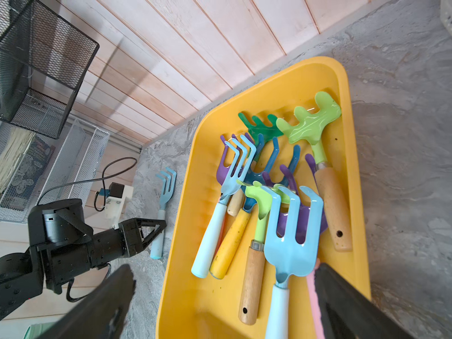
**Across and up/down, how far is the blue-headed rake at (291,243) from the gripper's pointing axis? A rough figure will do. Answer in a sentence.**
To center the blue-headed rake at (291,243) on the tool axis, the gripper moves 7cm to the right and 8cm down.

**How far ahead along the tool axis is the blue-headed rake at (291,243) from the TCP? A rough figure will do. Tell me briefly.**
About 9cm.

